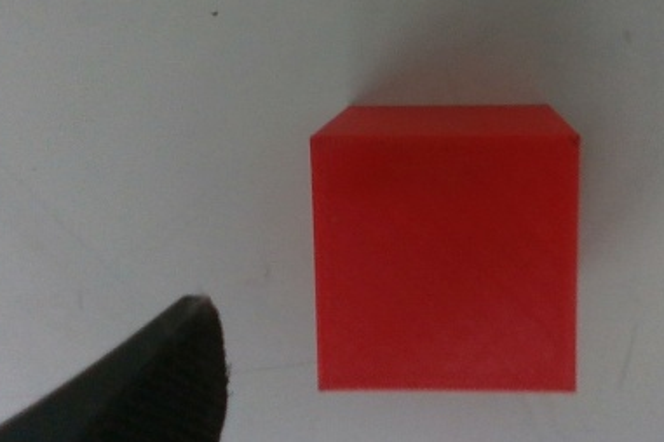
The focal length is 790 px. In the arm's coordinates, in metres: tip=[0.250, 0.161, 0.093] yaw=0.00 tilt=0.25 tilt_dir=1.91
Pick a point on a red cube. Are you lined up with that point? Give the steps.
Red cube: pixel (447, 247)
Going straight down, the gripper lands at: (469, 292)
Gap right in the image ≈ -0.004 m
Gap up in the image ≈ 0.009 m
Image right, in the arm's axes = (cos(yaw), sin(yaw)) = (cos(0.00), sin(0.00)) = (1.000, 0.000)
Image up, in the arm's axes = (-sin(yaw), cos(yaw)) = (0.000, 1.000)
Move = gap right · image right + gap up · image up = -0.004 · (1.000, 0.000) + 0.009 · (0.000, 1.000) = (-0.004, 0.009) m
Target = tip + move = (0.250, 0.161) + (-0.004, 0.009) = (0.246, 0.170) m
Distance to move = √((-0.004)² + 0.009²) = 0.010 m
Lined up (within 0.02 m)? 0.010 < 0.02, so yes
